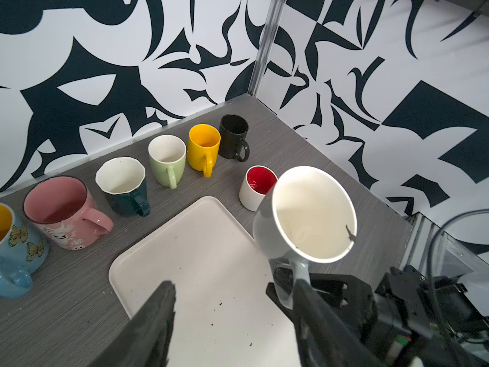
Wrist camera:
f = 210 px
If the handle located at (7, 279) and the pale green ceramic mug swapped places, would the handle end up farther right in the picture?
yes
If you covered the left half of this photo with your hand, would most of the handle still be visible?
no
Switching sharp focus from the pale green ceramic mug to the handle, should the focus distance move farther or nearer?
nearer
